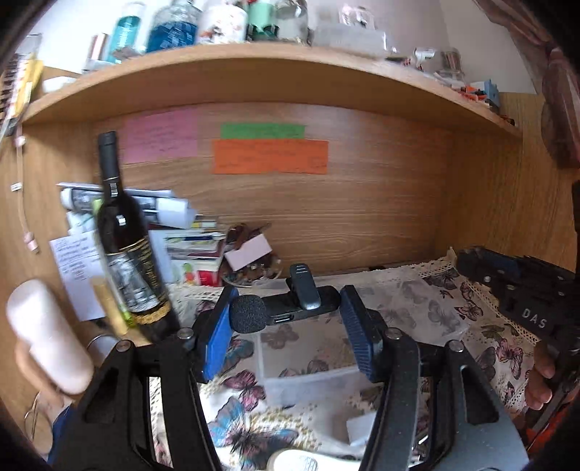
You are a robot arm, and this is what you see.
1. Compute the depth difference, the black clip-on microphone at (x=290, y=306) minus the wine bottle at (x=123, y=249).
-0.079 m.
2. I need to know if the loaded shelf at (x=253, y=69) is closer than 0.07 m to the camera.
No.
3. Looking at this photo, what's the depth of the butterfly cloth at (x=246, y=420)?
0.171 m.
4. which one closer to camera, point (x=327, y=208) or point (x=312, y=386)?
Point (x=312, y=386).
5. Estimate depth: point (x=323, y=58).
0.141 m.
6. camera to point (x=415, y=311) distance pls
0.331 m.
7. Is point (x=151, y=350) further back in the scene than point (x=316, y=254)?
No.
